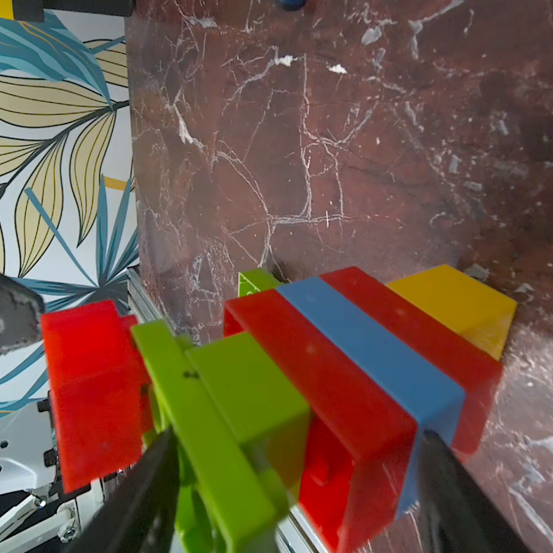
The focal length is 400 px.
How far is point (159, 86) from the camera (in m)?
0.475
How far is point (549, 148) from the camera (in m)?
0.139
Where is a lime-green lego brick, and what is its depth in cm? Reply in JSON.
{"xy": [264, 409], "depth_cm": 9.1}
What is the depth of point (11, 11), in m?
0.436
